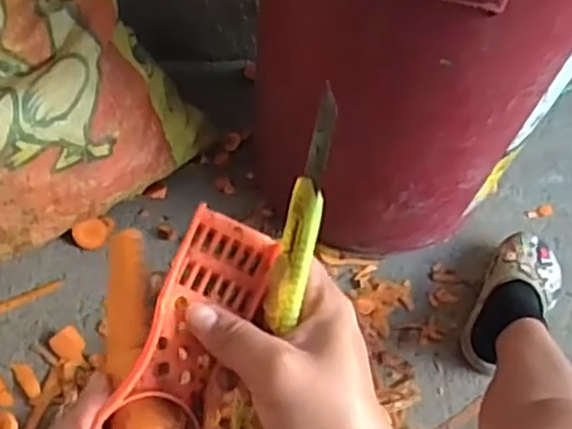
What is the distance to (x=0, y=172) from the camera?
787 millimetres

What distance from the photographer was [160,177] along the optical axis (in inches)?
39.48

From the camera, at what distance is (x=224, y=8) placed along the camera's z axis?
1.136 metres

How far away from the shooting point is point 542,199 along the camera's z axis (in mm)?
1123

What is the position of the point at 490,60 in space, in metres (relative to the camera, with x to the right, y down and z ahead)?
(0.200, -0.151, 0.678)

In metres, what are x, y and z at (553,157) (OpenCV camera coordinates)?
(0.448, -0.096, 1.176)

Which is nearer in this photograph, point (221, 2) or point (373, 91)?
point (373, 91)

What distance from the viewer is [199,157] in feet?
3.532

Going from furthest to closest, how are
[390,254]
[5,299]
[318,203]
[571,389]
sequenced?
[390,254] → [5,299] → [571,389] → [318,203]

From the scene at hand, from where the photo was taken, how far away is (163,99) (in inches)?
38.73

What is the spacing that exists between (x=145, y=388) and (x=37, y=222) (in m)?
0.635

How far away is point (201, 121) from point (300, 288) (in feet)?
2.597

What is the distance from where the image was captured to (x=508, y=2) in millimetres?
607

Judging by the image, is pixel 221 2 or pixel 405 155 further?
pixel 221 2

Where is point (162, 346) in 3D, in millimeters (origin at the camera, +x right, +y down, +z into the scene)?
(-56, 60, 299)

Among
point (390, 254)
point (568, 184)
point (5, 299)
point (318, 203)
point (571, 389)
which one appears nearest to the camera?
point (318, 203)

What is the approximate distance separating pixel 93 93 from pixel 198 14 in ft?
1.230

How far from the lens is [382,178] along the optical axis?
0.860 metres

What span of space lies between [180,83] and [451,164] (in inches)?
21.80

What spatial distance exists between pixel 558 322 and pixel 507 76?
0.457 metres

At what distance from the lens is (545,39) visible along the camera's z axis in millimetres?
666

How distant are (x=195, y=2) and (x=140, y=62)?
228mm

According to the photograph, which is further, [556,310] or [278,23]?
[556,310]
